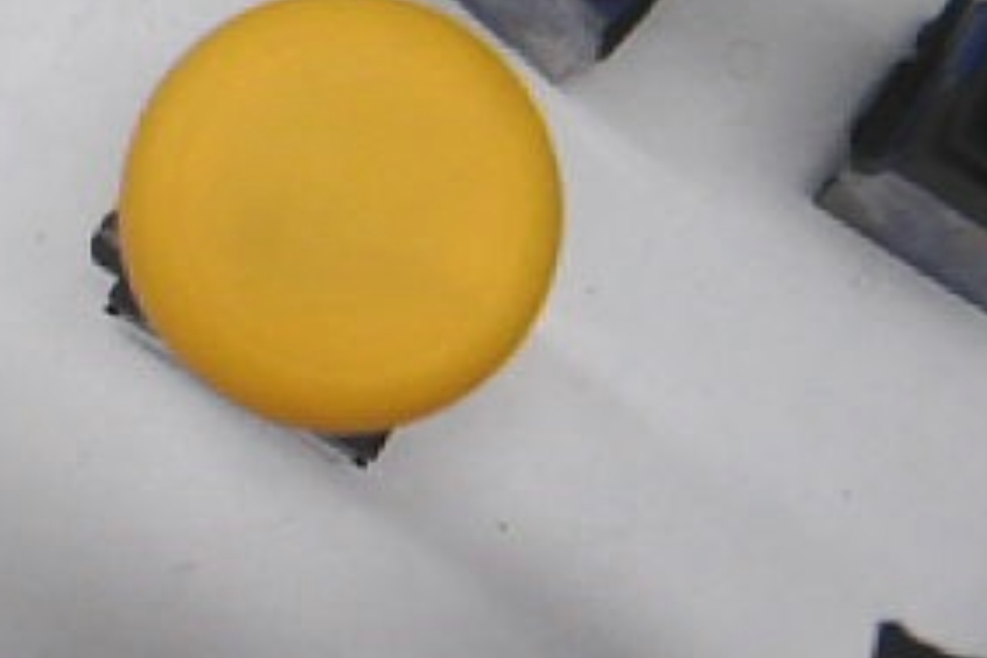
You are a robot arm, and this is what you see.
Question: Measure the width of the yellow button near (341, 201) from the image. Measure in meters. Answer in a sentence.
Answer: Width-wise, the yellow button near (341, 201) comes in at 0.038 m.

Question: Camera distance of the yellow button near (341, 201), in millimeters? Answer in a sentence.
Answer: The range from the camera to the yellow button near (341, 201) is 145 mm.

